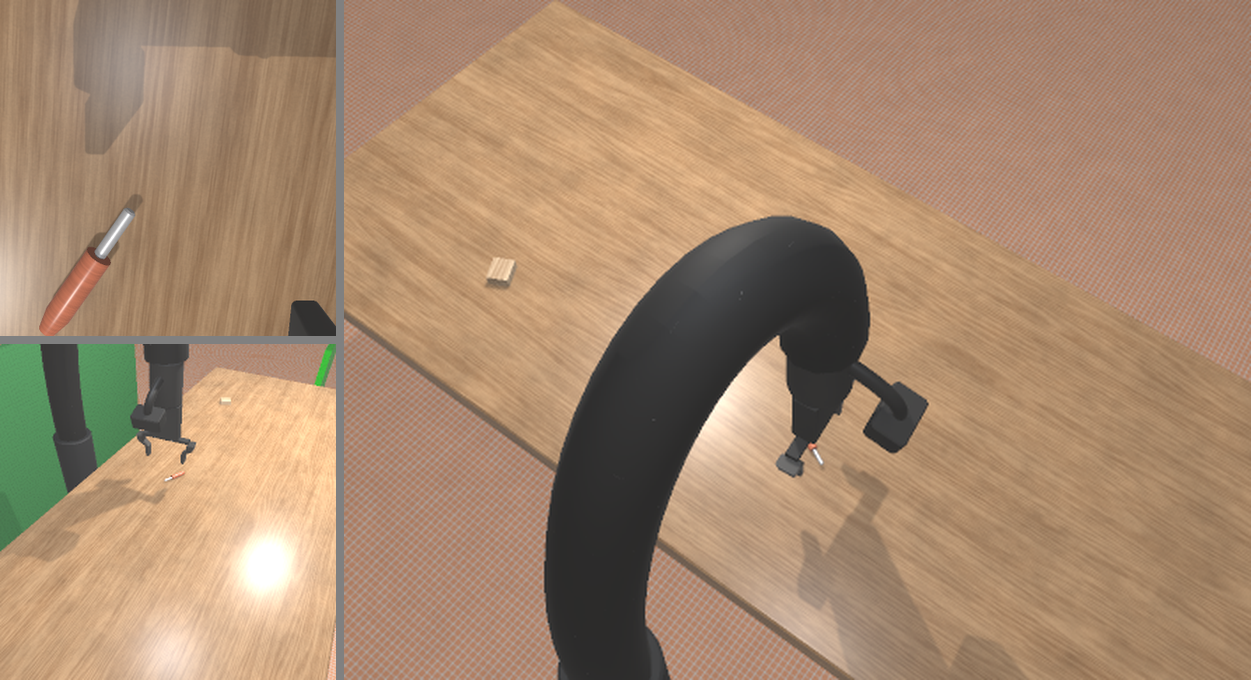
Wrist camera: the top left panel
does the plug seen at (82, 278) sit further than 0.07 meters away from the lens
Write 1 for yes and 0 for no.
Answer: 1
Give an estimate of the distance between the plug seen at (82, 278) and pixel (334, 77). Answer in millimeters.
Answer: Roughly 96 millimeters
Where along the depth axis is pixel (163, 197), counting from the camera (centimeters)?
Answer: Roughly 16.2 centimeters
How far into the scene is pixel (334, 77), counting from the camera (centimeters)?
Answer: Roughly 15.5 centimeters
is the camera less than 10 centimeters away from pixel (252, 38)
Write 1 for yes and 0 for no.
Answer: 0
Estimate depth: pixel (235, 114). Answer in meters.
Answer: Roughly 0.156 meters
